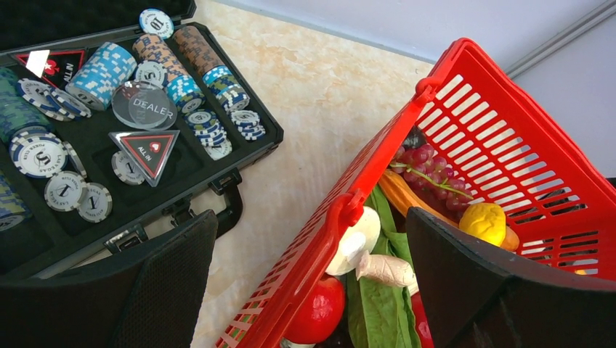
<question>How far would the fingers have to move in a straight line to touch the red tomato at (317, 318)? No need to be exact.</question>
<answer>approx. 0.19 m</answer>
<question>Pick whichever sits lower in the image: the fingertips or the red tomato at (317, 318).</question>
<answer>the red tomato at (317, 318)</answer>
